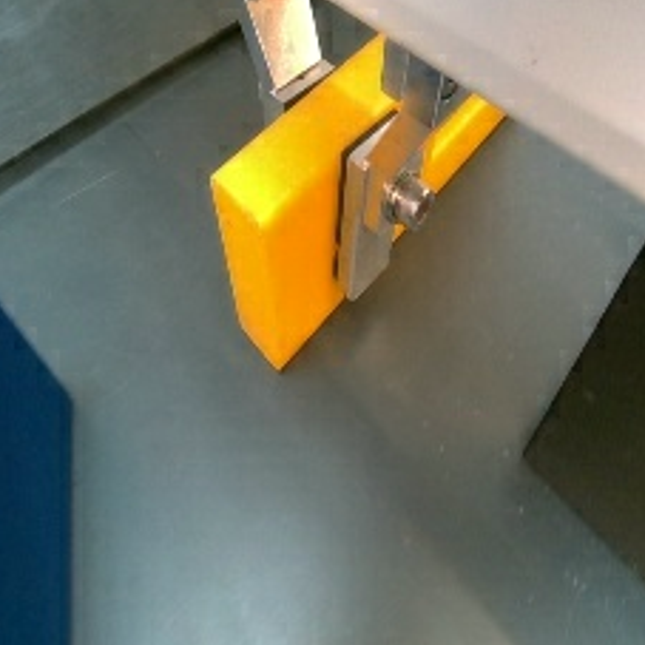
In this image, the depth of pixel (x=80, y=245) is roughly 178 mm.
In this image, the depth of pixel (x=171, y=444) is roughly 136 mm.
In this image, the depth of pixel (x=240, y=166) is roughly 119 mm.
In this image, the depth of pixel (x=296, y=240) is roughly 124 mm.
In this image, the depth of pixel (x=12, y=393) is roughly 110 mm.
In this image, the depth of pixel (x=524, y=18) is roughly 60 mm.
